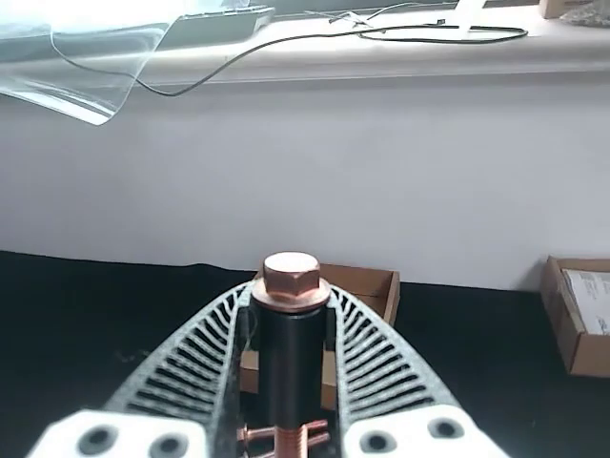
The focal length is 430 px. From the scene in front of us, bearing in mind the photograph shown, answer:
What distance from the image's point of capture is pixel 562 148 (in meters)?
0.406

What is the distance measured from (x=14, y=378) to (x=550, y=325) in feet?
1.777

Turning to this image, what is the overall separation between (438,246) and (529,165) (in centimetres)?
12.5

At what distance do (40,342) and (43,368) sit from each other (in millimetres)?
47

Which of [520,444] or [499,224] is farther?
[499,224]

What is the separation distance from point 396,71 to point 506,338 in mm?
277

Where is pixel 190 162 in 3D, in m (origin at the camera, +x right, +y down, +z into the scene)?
(-0.150, -0.080, 0.516)

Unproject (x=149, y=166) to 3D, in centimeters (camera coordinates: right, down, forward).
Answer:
(-20.6, -7.8, 53.5)

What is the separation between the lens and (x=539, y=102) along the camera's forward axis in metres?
0.393

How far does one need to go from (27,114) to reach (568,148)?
62.3 cm

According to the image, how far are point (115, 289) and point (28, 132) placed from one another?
235 mm

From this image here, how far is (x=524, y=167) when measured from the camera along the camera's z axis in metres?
0.422

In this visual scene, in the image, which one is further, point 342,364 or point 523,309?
point 523,309

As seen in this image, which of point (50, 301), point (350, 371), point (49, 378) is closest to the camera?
point (350, 371)

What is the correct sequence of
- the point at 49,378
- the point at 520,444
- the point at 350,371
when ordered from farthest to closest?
1. the point at 49,378
2. the point at 520,444
3. the point at 350,371

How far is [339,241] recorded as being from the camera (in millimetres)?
514

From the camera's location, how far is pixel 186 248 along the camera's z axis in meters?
0.583

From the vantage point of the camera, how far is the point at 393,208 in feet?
1.560

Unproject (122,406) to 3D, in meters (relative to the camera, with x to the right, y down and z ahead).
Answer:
(-0.036, 0.033, 0.081)

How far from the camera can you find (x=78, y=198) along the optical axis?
0.591m

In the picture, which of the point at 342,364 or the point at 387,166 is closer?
the point at 342,364

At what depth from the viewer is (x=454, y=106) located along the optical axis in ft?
1.350

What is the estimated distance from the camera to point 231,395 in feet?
0.308
